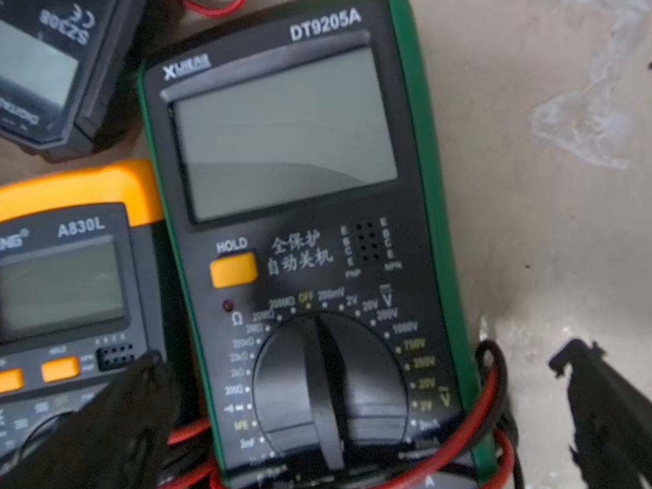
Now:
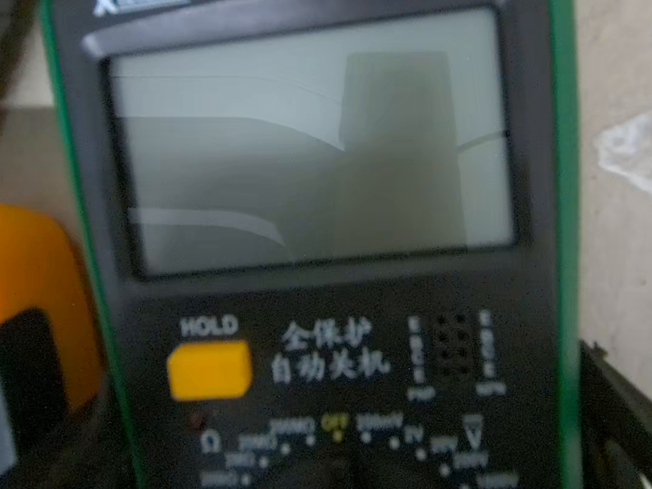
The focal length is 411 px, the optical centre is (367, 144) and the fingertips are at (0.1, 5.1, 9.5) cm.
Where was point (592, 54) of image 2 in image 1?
[520, 57]
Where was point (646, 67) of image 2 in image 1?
[559, 64]
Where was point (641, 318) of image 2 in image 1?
[575, 244]
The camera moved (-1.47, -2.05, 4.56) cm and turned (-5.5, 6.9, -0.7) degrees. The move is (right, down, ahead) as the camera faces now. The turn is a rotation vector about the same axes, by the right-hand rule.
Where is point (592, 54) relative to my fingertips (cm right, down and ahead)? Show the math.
Same point in image 1: (520, 57)
Lens distortion: small
Without the rotation = (520, 57) rotated by (5.5, -6.9, 0.7) degrees = (470, 20)
Shift in x = 470 - 592 = -122 px
Pixels from centre = 470 - 367 = 103 px
Depth = (focal length * move right - pixels from centre * move ahead) / shift = (411 * (-1.47) - 103 * 4.56) / (-122) = (-604.17 - 469.68) / (-122) = -1073.85 / (-122) = 8.8 cm
Right of the camera = (x - centre x) * depth / focal length = (592 - 367) * 8.8 / 411 = 4.8 cm
Down from the camera = (y - centre y) * depth / focal length = (54 - 144) * 8.8 / 411 = -1.9 cm
Offset = (right, down, depth) - fingertips = (4.8, -1.9, 8.8) - (0.1, 5.1, 9.5) = (4.7, -7.0, -0.7) cm
If I closed now, would that point be between the fingertips? no
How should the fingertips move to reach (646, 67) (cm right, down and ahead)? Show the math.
Same point in image 1: (559, 64)
Lens distortion: small
Without the rotation = (559, 64) rotated by (5.5, -6.9, 0.7) degrees = (506, 29)
Shift in x = 506 - 646 = -140 px
Pixels from centre = 506 - 367 = 139 px
Depth = (focal length * move right - pixels from centre * move ahead) / shift = (411 * (-1.47) - 139 * 4.56) / (-140) = (-604.17 - 633.84) / (-140) = -1238.01 / (-140) = 8.8 cm
Right of the camera: about 6.0 cm
Down from the camera: about -1.5 cm
Offset = (right, down, depth) - fingertips = (6.0, -1.5, 8.8) - (0.1, 5.1, 9.5) = (5.9, -6.6, -0.7) cm
If I closed now, would that point be between the fingertips? no
